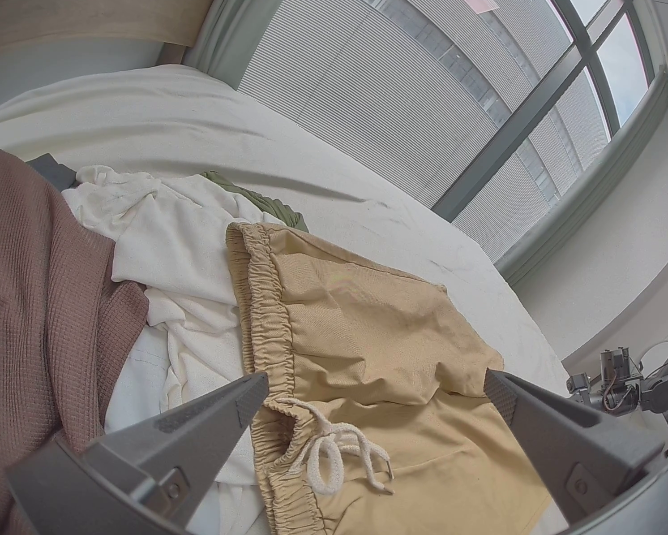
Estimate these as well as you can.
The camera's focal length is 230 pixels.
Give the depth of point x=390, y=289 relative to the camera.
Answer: 33.5 cm, roughly.
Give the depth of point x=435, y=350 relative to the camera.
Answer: 31.4 cm, roughly.
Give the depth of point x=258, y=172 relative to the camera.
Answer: 39.2 cm, roughly.
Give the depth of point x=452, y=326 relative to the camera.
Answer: 37.8 cm, roughly.
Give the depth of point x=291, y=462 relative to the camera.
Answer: 11.7 cm, roughly.
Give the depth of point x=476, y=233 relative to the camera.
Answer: 142.5 cm, roughly.
